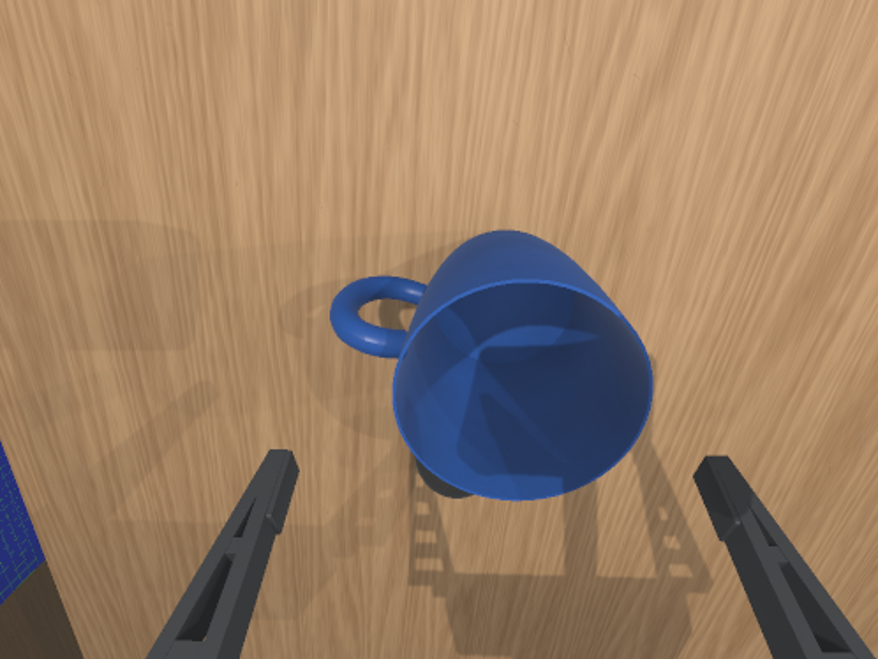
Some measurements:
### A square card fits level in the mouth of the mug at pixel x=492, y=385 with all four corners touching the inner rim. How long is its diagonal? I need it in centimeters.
7.6 centimeters

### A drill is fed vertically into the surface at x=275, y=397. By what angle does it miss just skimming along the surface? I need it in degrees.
90 degrees

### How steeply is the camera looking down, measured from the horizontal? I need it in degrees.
66 degrees

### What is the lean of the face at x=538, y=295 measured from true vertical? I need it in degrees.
90 degrees

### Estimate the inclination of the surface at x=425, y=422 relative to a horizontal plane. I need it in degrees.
89 degrees

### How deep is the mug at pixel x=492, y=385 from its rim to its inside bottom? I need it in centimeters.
8.8 centimeters

